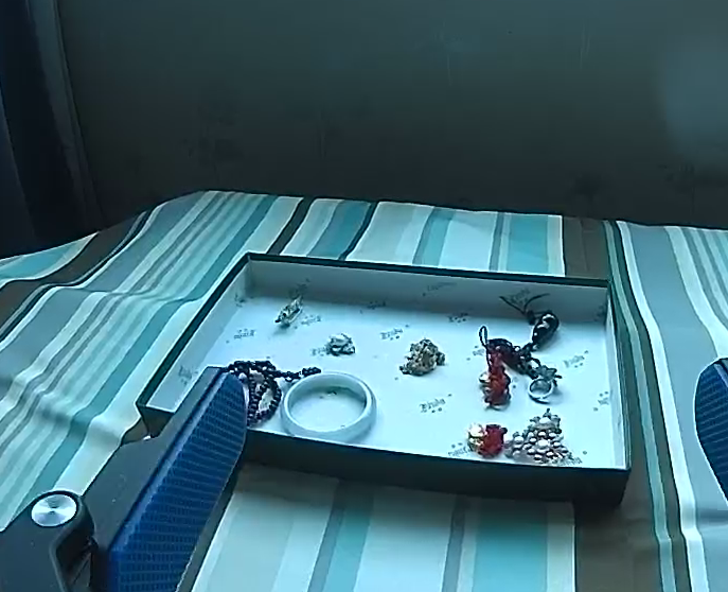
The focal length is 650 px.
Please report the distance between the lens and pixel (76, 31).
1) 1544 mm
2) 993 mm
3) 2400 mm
2) 993 mm
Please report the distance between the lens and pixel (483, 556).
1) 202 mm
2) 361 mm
2) 361 mm
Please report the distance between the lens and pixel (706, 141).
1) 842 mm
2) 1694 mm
1) 842 mm
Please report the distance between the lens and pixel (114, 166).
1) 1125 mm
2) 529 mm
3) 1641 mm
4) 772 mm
1) 1125 mm
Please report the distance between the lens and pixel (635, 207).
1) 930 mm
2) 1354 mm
1) 930 mm
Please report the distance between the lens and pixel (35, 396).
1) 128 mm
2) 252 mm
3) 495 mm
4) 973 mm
3) 495 mm
